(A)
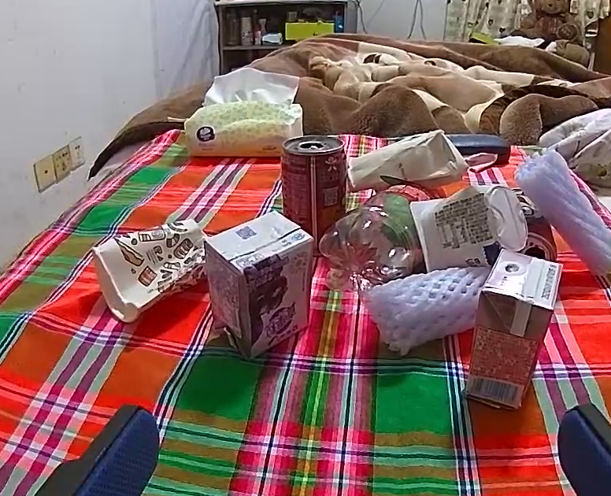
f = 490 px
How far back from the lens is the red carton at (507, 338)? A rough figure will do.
about 0.22 m
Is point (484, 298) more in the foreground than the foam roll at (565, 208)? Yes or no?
yes
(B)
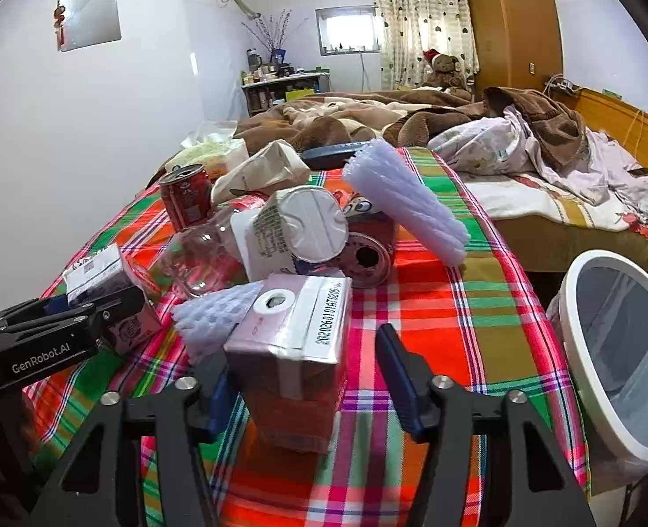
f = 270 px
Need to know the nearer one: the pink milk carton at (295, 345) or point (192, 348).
the pink milk carton at (295, 345)
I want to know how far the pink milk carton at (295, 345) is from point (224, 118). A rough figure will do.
about 2.18 m
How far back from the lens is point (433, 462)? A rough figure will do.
about 0.05 m
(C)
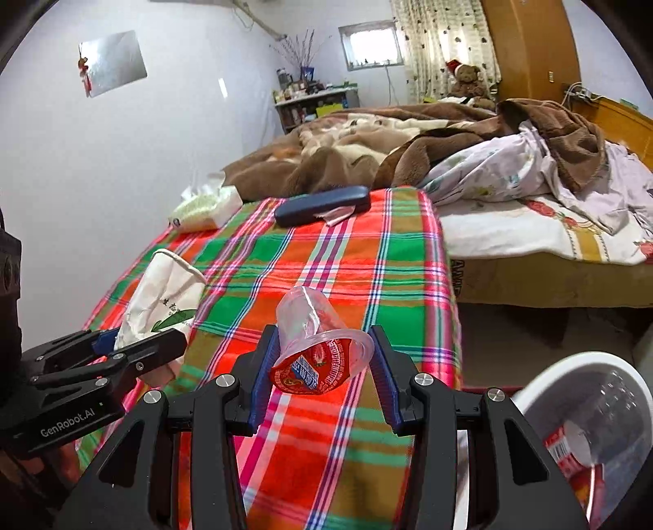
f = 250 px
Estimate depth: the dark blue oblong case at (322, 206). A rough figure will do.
about 0.36 m
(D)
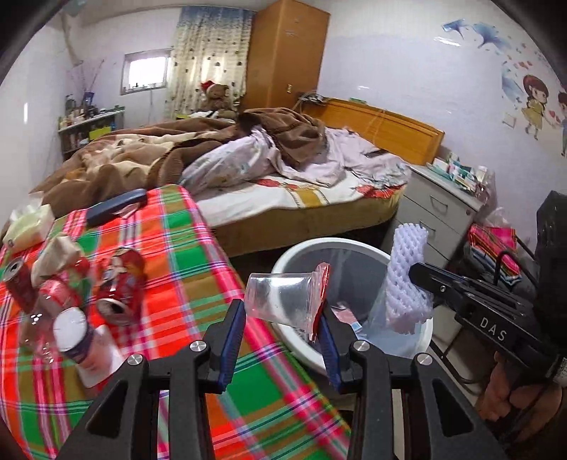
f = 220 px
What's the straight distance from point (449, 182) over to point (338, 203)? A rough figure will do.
about 0.64 m
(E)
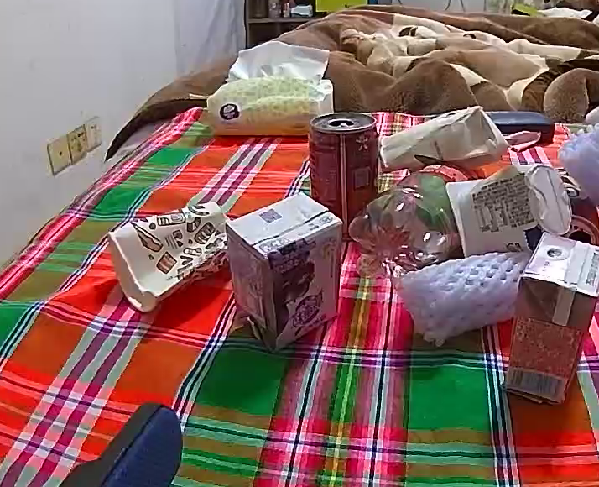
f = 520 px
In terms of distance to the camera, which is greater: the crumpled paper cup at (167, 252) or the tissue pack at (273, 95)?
the tissue pack
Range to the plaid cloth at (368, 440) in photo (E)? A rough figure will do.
about 0.22 m
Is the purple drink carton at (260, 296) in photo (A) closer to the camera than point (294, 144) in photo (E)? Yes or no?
yes
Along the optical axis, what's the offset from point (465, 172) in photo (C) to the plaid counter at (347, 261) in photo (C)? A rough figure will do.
about -0.17 m
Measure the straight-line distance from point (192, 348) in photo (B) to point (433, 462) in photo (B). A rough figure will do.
about 0.14 m
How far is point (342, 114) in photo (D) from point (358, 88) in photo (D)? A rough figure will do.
about 0.30 m
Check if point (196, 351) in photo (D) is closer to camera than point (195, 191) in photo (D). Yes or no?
yes
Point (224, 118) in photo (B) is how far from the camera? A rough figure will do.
about 1.78 m
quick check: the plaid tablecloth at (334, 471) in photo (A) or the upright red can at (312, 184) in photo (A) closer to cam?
the plaid tablecloth
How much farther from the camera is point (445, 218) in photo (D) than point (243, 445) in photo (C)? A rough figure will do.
0.62 m
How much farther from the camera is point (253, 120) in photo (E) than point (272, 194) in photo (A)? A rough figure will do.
0.09 m
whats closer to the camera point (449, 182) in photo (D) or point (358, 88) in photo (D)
point (449, 182) in photo (D)
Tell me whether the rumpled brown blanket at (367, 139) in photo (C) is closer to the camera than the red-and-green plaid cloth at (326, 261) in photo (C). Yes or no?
no
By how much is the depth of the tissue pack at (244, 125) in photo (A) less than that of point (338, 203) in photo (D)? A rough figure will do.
0.23 m
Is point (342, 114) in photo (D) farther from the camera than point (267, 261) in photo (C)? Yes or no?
yes
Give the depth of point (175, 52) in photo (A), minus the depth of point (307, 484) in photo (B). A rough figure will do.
1.90 m
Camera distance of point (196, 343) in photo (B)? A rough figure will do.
about 0.14 m
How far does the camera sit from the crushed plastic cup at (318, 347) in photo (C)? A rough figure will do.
about 0.09 m
